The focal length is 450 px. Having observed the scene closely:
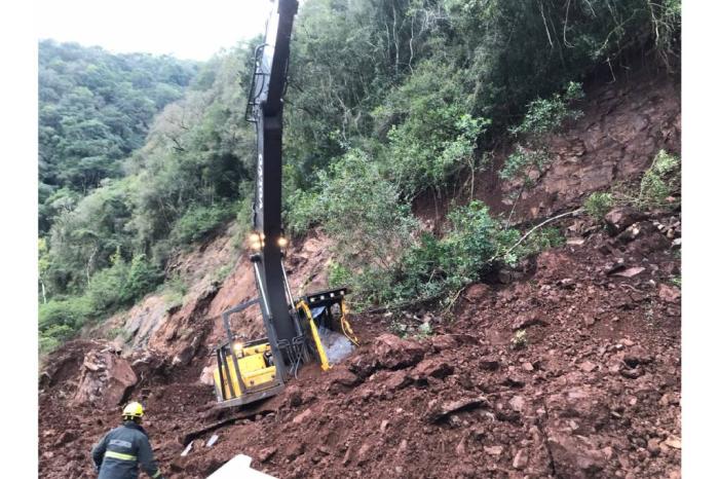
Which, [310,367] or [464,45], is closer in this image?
[310,367]

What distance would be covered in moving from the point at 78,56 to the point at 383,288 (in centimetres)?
5765

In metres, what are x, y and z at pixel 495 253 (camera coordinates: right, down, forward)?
(2.07, 0.21, 6.79)

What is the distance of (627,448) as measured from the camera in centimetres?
325

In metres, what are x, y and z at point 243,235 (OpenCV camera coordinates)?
(-3.61, -0.11, 13.93)

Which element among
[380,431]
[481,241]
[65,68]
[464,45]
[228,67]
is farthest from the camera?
[65,68]

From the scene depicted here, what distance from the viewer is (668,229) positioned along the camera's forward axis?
582cm

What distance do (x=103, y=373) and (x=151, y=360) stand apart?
3.22 ft

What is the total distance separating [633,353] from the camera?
4188 mm

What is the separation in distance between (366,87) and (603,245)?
914cm

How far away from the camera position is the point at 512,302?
234 inches

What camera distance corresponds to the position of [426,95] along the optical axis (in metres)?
10.6

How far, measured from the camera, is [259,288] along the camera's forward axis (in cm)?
604

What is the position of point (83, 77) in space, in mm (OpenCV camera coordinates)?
(-27150, -15926, 43906)

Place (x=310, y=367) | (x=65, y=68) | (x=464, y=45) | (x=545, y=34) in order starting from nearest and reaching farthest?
1. (x=310, y=367)
2. (x=545, y=34)
3. (x=464, y=45)
4. (x=65, y=68)

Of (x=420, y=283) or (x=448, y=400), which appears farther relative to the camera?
(x=420, y=283)

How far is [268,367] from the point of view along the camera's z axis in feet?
19.7

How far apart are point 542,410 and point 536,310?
6.43 ft

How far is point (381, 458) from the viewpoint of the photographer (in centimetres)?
369

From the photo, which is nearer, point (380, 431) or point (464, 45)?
point (380, 431)

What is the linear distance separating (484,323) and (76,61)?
5744 centimetres

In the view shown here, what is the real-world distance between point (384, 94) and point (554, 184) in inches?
257

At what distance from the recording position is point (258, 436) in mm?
4695
